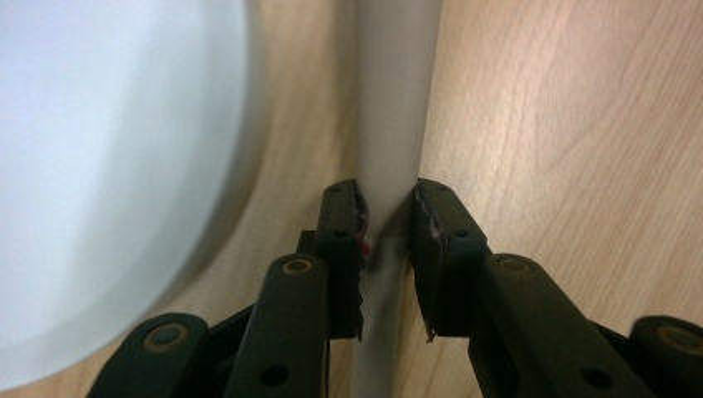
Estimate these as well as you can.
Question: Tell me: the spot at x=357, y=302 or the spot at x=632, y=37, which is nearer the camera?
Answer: The spot at x=357, y=302 is closer.

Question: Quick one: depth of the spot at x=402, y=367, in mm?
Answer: Around 119 mm.

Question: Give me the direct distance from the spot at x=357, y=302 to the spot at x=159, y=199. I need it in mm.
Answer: Roughly 69 mm.

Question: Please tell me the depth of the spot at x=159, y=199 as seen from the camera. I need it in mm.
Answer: It's about 107 mm away.

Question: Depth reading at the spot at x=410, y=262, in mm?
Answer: About 98 mm.

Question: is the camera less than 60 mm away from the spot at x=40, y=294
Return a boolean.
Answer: false

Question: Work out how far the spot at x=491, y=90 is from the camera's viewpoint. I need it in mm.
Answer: The camera is 110 mm from the spot at x=491, y=90.

